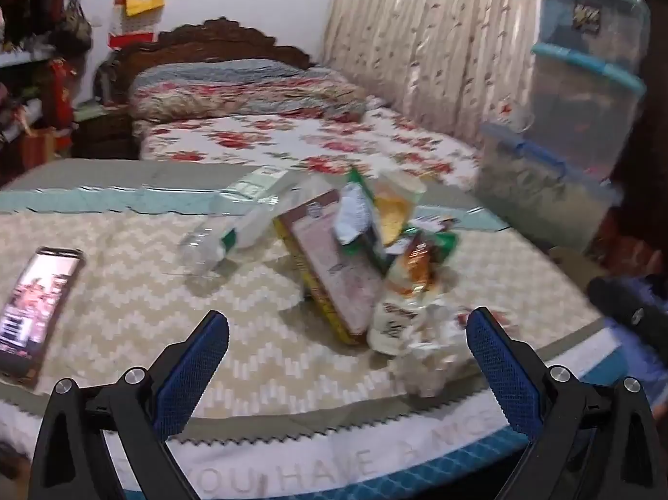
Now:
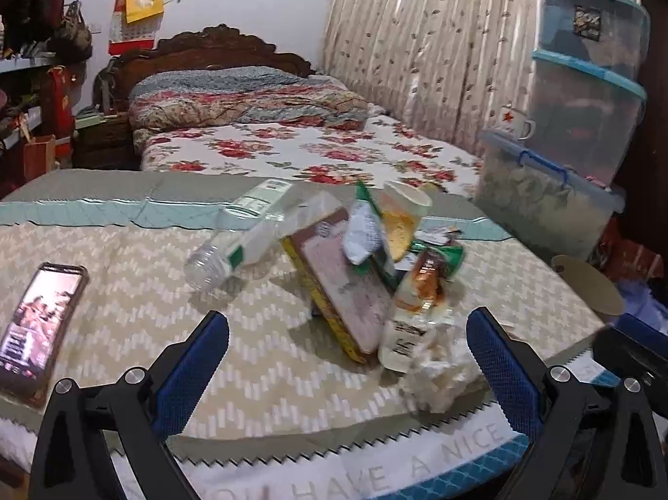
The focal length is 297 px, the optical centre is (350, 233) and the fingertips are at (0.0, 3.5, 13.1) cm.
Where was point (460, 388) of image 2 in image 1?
[450, 370]
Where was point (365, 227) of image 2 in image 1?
[356, 208]
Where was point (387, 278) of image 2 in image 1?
[377, 260]
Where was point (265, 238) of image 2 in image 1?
[259, 223]
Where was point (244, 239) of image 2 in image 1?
[240, 224]
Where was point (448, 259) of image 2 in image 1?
[441, 243]
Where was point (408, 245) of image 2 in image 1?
[400, 230]
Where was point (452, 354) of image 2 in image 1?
[442, 335]
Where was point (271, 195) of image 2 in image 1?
[266, 180]
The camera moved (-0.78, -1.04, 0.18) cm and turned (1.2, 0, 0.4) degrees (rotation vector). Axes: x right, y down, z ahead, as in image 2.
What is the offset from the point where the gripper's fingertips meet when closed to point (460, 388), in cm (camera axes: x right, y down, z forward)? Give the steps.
Same point in image 1: (450, 370)
Lens distortion: too large to triangulate
Depth ≈ 19.0 cm
Right of the camera ≈ 8.3 cm
Down from the camera ≈ 11.6 cm
Offset = (right, down, depth) - fingertips = (8.3, 11.6, 19.0) - (0.0, 3.5, 13.1) = (8.3, 8.1, 5.9) cm
Would the fingertips close on that exact spot? no
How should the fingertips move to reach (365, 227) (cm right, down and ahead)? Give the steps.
Same point in image 1: (356, 208)
Lens distortion: small
Without the rotation = (356, 208) rotated by (-1.2, 0, -0.4) degrees = (356, 214)
Parallax in y = 214 - 227 = -13 px
Pixels from centre = 214 - 233 = -19 px
Depth = (focal length × move down - pixels from centre × move ahead) / parallax = (297 × (-1.04) - (-19) × 0.18) / (-13) = (-308.88 - (-3.42)) / (-13) = -305.46 / (-13) = 23.5 cm
Right of the camera = (x - centre x) × depth / focal length = (365 - 350) × 23.5 / 297 = 1.2 cm
Down from the camera = (y - centre y) × depth / focal length = (227 - 233) × 23.5 / 297 = -0.5 cm
Offset = (right, down, depth) - fingertips = (1.2, -0.5, 23.5) - (0.0, 3.5, 13.1) = (1.2, -4.0, 10.4) cm
Would the fingertips close on that exact spot? no
